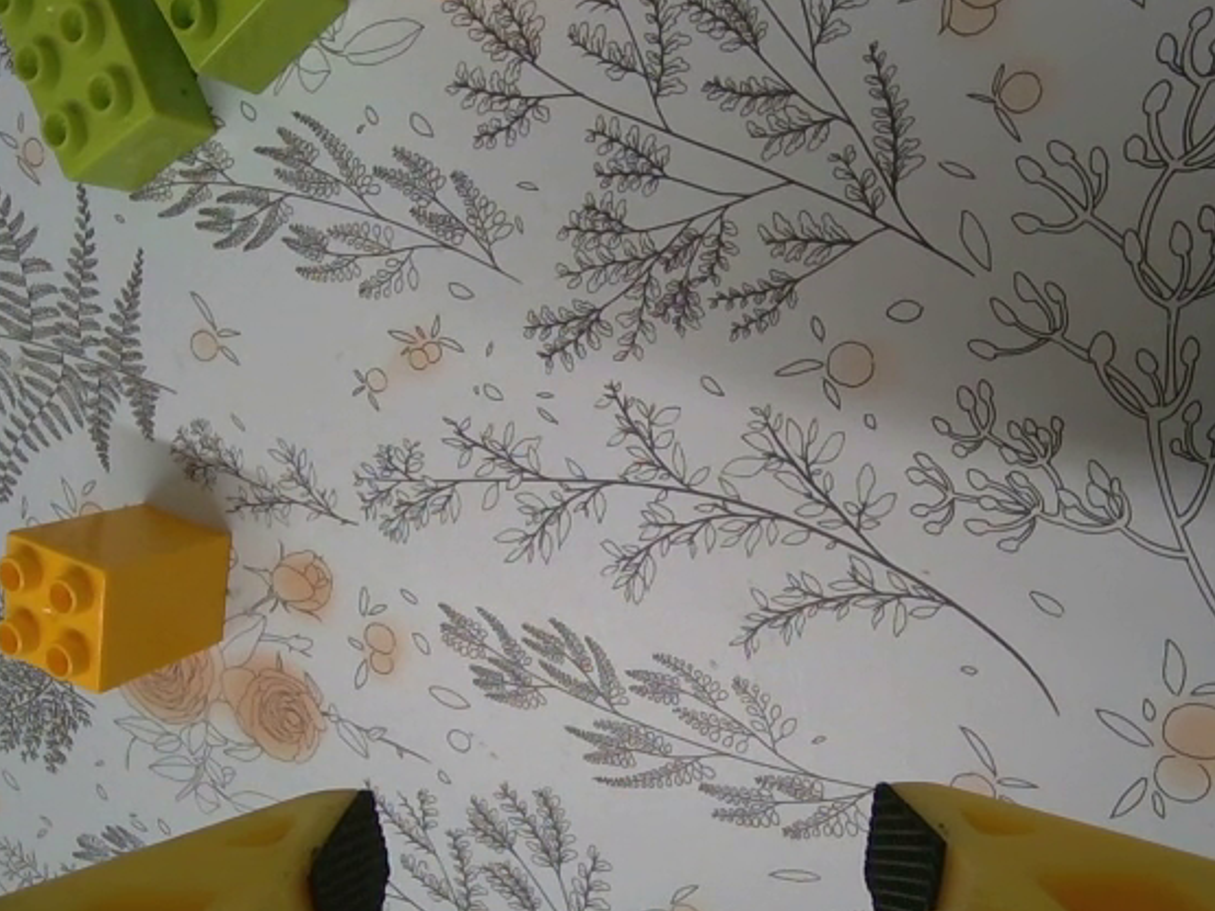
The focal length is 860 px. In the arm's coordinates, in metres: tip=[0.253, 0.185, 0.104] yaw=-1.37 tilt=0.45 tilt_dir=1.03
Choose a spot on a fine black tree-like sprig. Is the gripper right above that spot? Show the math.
Fine black tree-like sprig: pixel (773, 496)
Going straight down, the gripper lands at: (772, 610)
Gap right in the picture ≈ 0.001 m
Gap up in the picture ≈ 0.024 m
Picture right, in the arm's axes = (cos(yaw), sin(yaw)) = (cos(-1.37), sin(-1.37)) = (0.199, -0.980)
Picture up, in the arm's axes = (-sin(yaw), cos(yaw)) = (0.980, 0.199)
Move = gap right × picture right + gap up × picture up = 0.001 × (0.199, -0.980) + 0.024 × (0.980, 0.199) = (0.024, 0.004) m
New position = tip + move = (0.253, 0.185) + (0.024, 0.004) = (0.277, 0.189) m
Distance to move = √(0.024² + 0.004²) = 0.024 m
Lined up (within 0.02 m)? 0.024 ≥ 0.02, so no
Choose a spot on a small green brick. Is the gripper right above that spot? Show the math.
Small green brick: pixel (97, 58)
Going straight down, the gripper lands at: (772, 610)
Gap right in the picture ≈ -0.147 m
Gap up in the picture ≈ 0.123 m
Picture right, in the arm's axes = (cos(yaw), sin(yaw)) = (cos(-1.37), sin(-1.37)) = (0.199, -0.980)
Picture up, in the arm's axes = (-sin(yaw), cos(yaw)) = (0.980, 0.199)
Move = gap right × picture right + gap up × picture up = -0.147 × (0.199, -0.980) + 0.123 × (0.980, 0.199) = (0.091, 0.169) m
New position = tip + move = (0.253, 0.185) + (0.091, 0.169) = (0.344, 0.354) m
Distance to move = √(0.091² + 0.169²) = 0.192 m
Lined up (within 0.02 m)? 0.192 ≥ 0.02, so no
